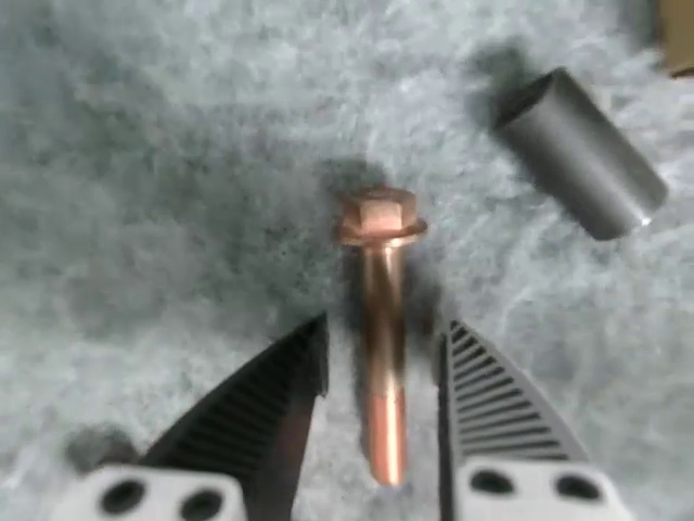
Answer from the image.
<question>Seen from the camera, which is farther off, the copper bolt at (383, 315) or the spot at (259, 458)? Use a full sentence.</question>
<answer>Of the two, the copper bolt at (383, 315) and the spot at (259, 458), the farther is the copper bolt at (383, 315).</answer>
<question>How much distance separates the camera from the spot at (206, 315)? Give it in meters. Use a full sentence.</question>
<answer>From the lens, the spot at (206, 315) is about 0.121 meters away.</answer>
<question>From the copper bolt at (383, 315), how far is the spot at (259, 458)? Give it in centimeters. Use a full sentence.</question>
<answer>The spot at (259, 458) lies at a distance from the copper bolt at (383, 315) of about 4.1 centimeters.</answer>
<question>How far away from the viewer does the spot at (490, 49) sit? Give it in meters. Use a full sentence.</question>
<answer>The distance from the camera to the spot at (490, 49) is 0.106 meters.</answer>
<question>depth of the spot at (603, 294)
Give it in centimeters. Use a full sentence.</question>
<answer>The spot at (603, 294) has a depth from the camera of 11.8 centimeters.</answer>
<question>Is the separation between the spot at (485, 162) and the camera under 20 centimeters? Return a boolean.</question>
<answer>true</answer>
